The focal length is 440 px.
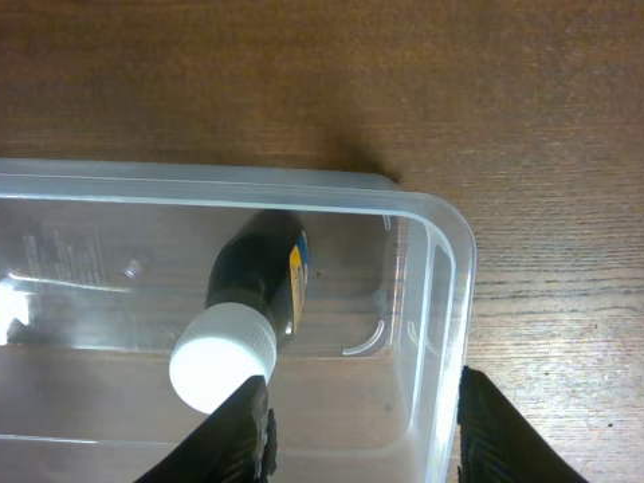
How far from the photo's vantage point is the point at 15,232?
25.2 cm

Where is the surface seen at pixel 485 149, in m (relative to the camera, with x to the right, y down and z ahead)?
(0.083, -0.047, 0.216)

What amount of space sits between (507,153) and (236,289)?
15.1 centimetres

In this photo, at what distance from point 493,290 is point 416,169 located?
82 millimetres

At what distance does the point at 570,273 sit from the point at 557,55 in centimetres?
11.4

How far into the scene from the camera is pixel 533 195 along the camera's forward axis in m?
0.22

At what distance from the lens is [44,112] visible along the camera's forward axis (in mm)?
229

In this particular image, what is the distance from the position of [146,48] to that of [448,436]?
218 mm

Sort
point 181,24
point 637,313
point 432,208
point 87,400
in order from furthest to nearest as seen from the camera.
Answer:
point 87,400, point 637,313, point 181,24, point 432,208

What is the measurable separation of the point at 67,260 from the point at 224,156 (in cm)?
11.2

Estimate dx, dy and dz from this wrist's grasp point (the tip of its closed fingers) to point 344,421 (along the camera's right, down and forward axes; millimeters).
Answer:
(9, 80, 181)

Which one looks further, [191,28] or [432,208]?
[191,28]

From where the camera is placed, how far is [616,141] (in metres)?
0.21

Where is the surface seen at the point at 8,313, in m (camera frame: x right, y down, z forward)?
(-0.187, 0.043, 0.269)

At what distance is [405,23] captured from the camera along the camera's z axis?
20.1 cm

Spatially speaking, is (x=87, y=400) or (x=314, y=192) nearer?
(x=314, y=192)

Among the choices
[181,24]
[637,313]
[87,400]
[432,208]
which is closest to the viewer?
[432,208]

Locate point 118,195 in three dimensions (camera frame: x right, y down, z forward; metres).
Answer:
(-0.063, -0.015, 0.140)

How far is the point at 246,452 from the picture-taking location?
78mm

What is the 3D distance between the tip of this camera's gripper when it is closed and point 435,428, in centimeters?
7.9

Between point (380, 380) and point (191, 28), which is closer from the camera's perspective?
point (191, 28)

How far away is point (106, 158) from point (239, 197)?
134 mm

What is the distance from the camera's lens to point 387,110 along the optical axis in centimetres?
21.4

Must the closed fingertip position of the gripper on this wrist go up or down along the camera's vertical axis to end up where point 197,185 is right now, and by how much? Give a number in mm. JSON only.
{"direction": "up", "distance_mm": 52}

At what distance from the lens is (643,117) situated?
20.5cm

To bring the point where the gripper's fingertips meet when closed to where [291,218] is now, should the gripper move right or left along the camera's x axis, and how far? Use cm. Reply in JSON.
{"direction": "left", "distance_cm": 2.1}

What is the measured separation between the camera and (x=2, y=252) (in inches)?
10.09
